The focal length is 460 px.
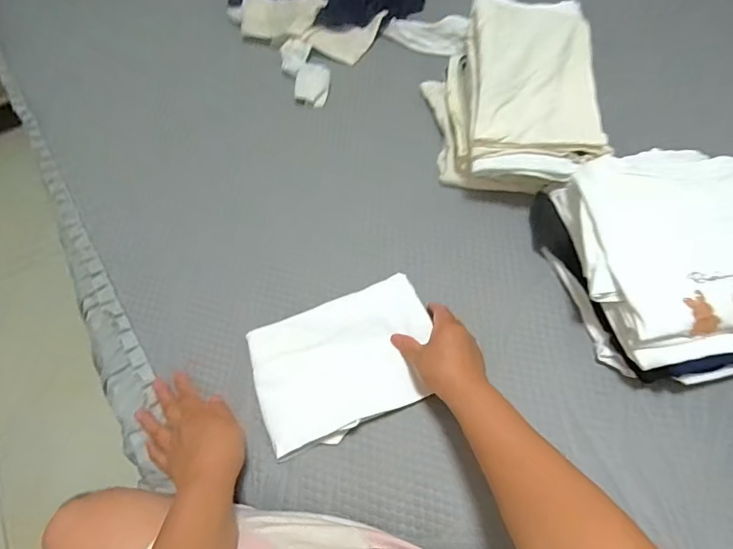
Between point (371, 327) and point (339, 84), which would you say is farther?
point (339, 84)

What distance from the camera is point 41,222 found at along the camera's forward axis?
1.243 m

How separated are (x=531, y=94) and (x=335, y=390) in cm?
45.5

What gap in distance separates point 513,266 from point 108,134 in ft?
2.267

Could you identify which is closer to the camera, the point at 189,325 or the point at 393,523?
the point at 393,523

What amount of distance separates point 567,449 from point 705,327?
18.8cm

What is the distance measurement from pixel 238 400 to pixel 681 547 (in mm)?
480

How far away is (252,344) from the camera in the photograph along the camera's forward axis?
0.550 meters

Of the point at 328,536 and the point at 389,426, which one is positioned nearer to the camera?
the point at 328,536

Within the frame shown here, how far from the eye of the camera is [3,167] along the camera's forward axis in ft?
4.362

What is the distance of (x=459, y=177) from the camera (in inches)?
26.24

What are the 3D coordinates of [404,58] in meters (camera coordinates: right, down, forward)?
(0.066, -0.376, 0.809)

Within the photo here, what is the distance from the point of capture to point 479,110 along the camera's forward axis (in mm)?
606

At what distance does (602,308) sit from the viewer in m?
0.538

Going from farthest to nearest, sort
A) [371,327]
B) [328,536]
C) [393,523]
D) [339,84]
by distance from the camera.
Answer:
[339,84]
[371,327]
[393,523]
[328,536]

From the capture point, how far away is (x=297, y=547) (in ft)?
1.345

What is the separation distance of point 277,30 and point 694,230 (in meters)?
0.737

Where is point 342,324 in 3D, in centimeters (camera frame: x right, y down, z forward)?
(-2.9, 6.1, 56.4)

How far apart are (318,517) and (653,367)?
0.381 m

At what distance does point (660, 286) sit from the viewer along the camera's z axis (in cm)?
48.7

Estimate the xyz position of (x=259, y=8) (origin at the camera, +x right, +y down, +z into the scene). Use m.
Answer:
(-0.192, -0.479, 0.838)

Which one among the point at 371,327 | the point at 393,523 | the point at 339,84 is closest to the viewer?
the point at 393,523

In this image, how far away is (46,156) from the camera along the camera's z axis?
0.734 metres
